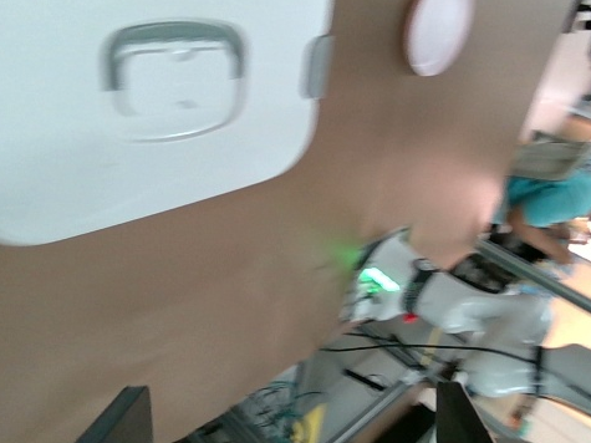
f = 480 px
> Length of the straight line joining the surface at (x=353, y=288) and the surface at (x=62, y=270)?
26.3in.
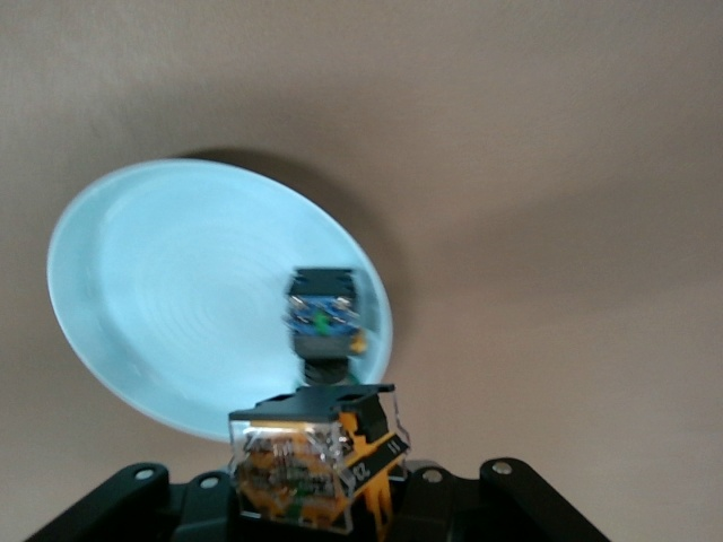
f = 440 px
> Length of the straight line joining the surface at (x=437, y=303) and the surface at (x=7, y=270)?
9.9in.
